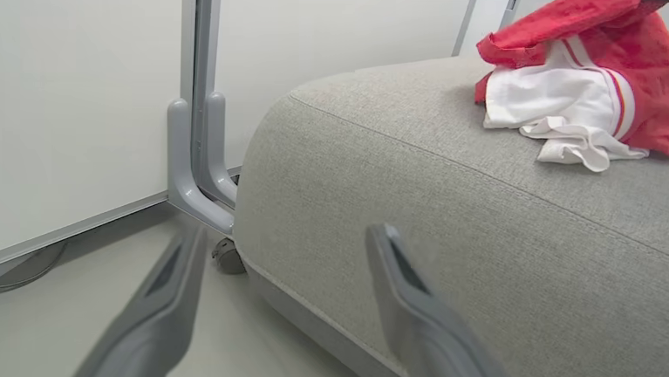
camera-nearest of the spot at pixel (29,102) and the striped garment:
the striped garment
